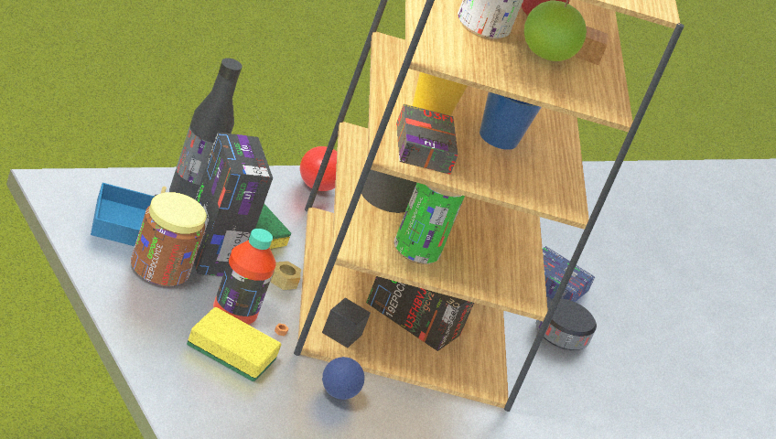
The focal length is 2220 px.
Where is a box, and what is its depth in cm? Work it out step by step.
Pixel: (231, 198)
Edges: (205, 274), (251, 136)
Size in the image = sqrt((251 - 205)**2 + (274 - 136)**2) = 145 px
True size ~ 20.3 cm
Distance = focal length * true size / size in the image = 2220 * 20.3 / 145 = 310.8 cm
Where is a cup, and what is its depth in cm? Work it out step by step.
Pixel: (506, 121)
Edges: (484, 117), (527, 129)
Size in the image = sqrt((527 - 484)**2 + (129 - 117)**2) = 45 px
True size ~ 6.1 cm
Distance = focal length * true size / size in the image = 2220 * 6.1 / 45 = 300.9 cm
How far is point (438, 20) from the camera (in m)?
2.898
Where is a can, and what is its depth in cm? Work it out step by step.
Pixel: (426, 223)
Edges: (404, 215), (449, 233)
Size in the image = sqrt((449 - 404)**2 + (233 - 215)**2) = 48 px
True size ~ 6.5 cm
Distance = focal length * true size / size in the image = 2220 * 6.5 / 48 = 300.6 cm
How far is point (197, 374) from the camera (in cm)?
292.2
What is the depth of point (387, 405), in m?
2.998
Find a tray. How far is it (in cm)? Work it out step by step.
Pixel: (119, 214)
Edges: (95, 208), (142, 220)
Size in the image = sqrt((142 - 95)**2 + (220 - 208)**2) = 49 px
True size ~ 6.8 cm
Distance = focal length * true size / size in the image = 2220 * 6.8 / 49 = 308.1 cm
